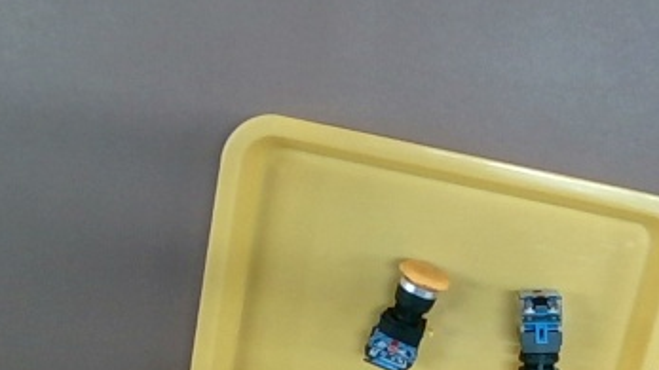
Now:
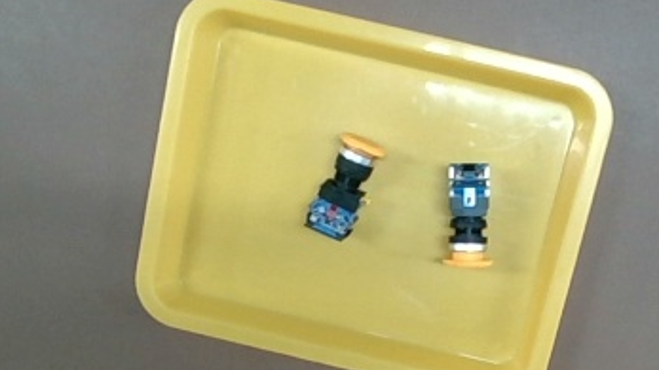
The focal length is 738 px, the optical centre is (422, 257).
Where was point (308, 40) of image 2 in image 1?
[363, 162]
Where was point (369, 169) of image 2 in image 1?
[431, 302]
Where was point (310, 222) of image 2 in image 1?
[369, 357]
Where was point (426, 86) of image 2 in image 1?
[491, 208]
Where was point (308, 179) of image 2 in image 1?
[365, 306]
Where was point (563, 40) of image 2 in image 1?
[638, 158]
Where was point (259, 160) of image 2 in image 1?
[311, 286]
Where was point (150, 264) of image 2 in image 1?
out of view
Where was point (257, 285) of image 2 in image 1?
out of view
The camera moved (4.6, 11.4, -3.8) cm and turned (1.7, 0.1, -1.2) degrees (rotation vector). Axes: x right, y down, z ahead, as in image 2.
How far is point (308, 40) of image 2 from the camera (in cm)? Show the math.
In image 1: (363, 162)
Lens distortion: small
With the camera's turn undone = (363, 162) rotated by (-1.7, -0.1, 1.2) degrees = (364, 183)
Parallax in y = 183 - 40 = 143 px
Pixels from centre = 183 - 257 = -74 px
Depth = (focal length * move down - pixels from centre * move ahead) / parallax = (738 * 11.4 - (-74) * (-3.8)) / 143 = (8413.2 - 281.2) / 143 = 8132 / 143 = 56.9 cm
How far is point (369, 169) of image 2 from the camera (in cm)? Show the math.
In image 1: (431, 302)
Lens distortion: small
With the camera's turn undone = (431, 302) rotated by (-1.7, -0.1, 1.2) degrees = (429, 324)
Parallax in y = 324 - 169 = 155 px
Pixels from centre = 324 - 257 = 67 px
Depth = (focal length * move down - pixels from centre * move ahead) / parallax = (738 * 11.4 - 67 * (-3.8)) / 155 = (8413.2 - (-254.6)) / 155 = 8667.8 / 155 = 55.9 cm
